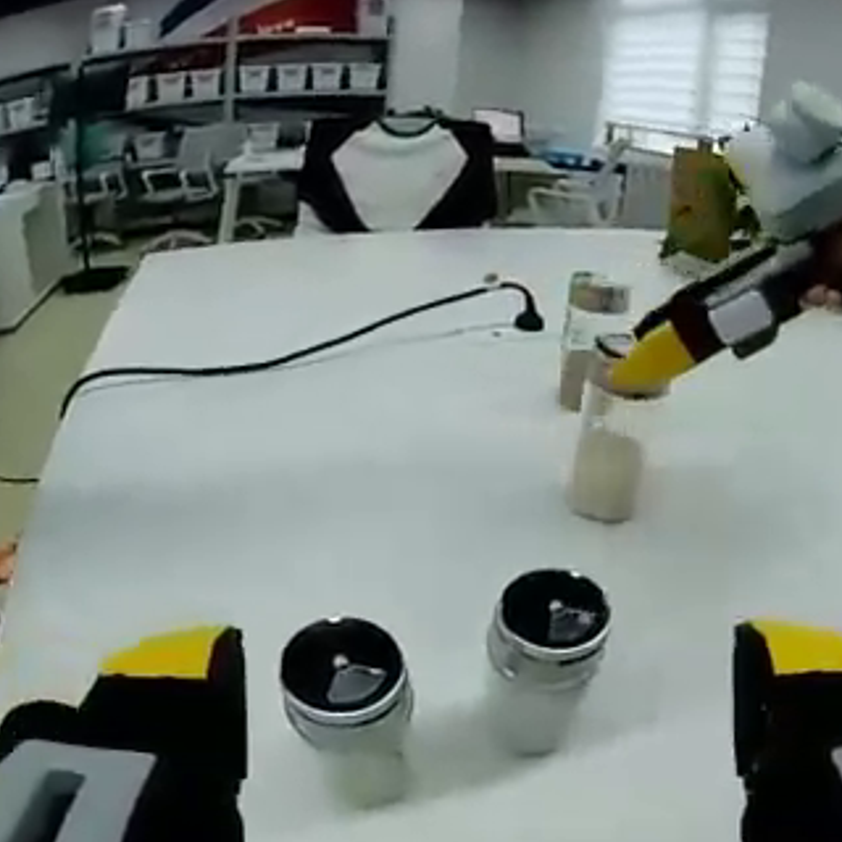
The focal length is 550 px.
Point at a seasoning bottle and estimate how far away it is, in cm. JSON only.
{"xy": [609, 467], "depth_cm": 34.8}
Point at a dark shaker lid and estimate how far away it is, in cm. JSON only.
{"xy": [346, 664], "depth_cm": 16.1}
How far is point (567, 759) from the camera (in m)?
0.213
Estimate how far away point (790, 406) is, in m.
0.557
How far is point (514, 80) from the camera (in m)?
4.887
